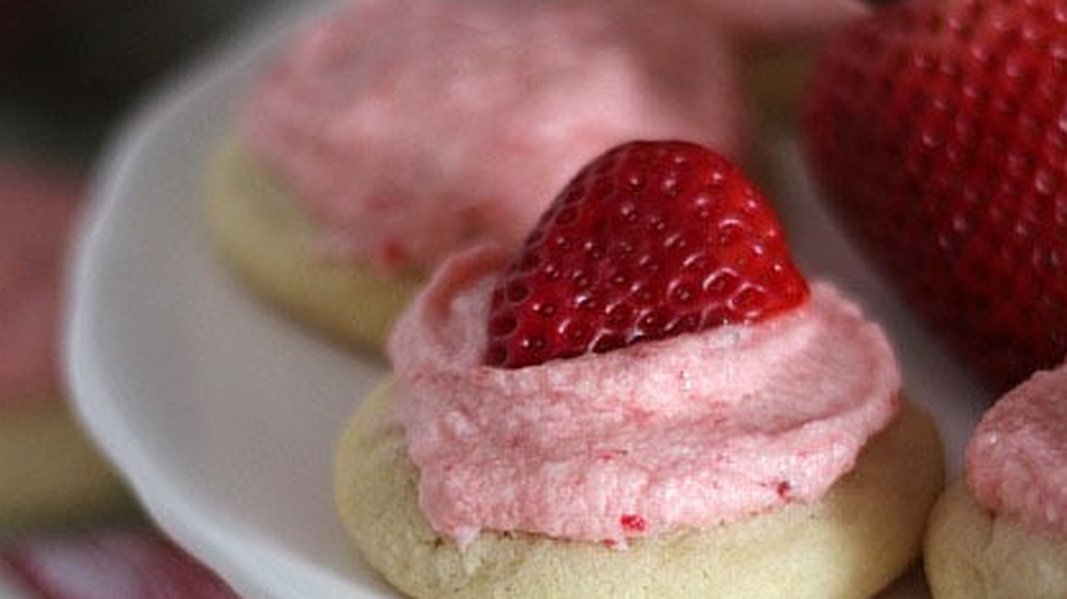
**how far away is the whole strawberry near (x=1017, y=121) from the camera in this shot
A rough figure will do.**
334 millimetres.

**how far away is the point at (x=336, y=328) from the camera in this shot
A rough figure will do.**
367 millimetres.

**how far away is the point at (x=891, y=497) from the camera in this shot
A rough figure will do.**
319 millimetres.

**how far away is the frosted cookie near (x=640, y=423) from the camera in this shot
A rough figure will do.**
313 millimetres.

**how far away is the point at (x=490, y=554) from the camera in this shot
A rough figure will do.**
314 millimetres.

**how far away is the pink frosting swirl near (x=630, y=415) from the camera in this shot
A rough figure will do.**
314 millimetres.

